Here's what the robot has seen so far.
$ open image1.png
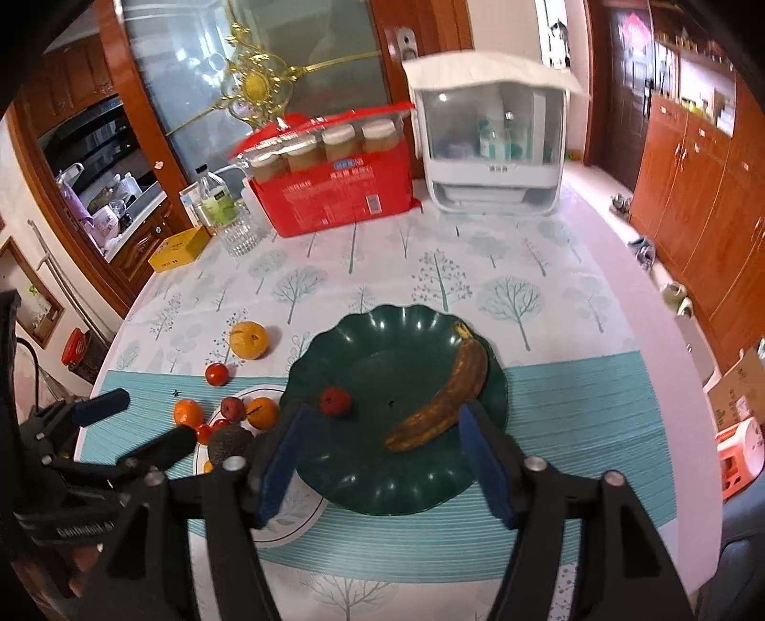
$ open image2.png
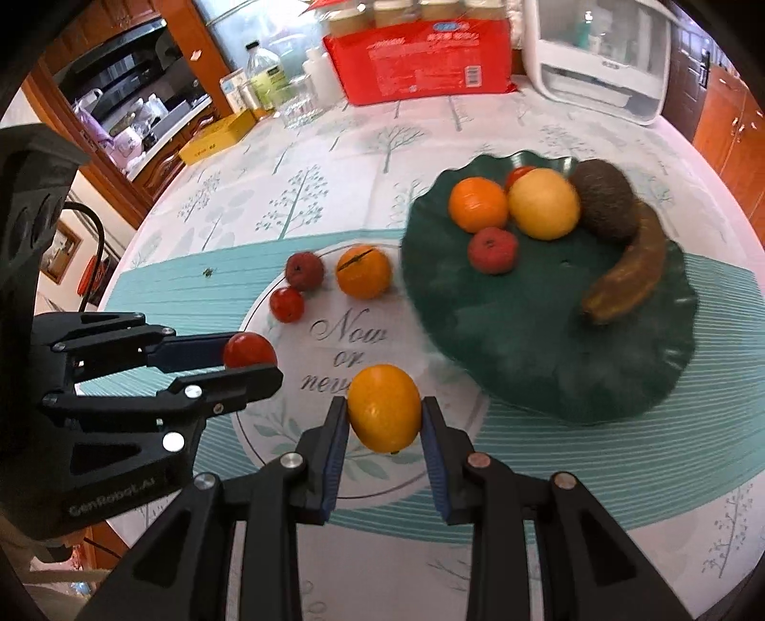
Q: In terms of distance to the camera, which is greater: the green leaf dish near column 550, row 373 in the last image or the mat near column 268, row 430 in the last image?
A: Comparing how far the green leaf dish near column 550, row 373 in the last image and the mat near column 268, row 430 in the last image are from the camera, the farther is the mat.
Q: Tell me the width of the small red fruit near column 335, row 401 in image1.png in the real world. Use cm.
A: The real-world width of the small red fruit near column 335, row 401 in image1.png is close to 3.6 cm.
